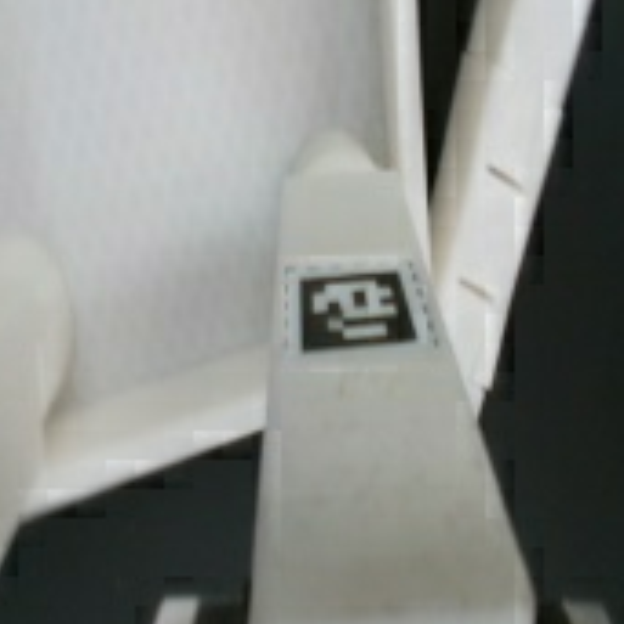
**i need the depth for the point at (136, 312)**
19.4 cm

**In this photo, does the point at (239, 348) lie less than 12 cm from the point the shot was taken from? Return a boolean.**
False

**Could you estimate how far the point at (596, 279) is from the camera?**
20.1 cm

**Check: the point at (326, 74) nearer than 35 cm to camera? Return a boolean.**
True

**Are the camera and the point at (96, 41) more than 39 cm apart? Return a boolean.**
False

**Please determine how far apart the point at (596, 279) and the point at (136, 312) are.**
15.9 cm

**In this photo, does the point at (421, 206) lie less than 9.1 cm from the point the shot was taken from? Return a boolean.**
False

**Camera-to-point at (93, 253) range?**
19.0 cm

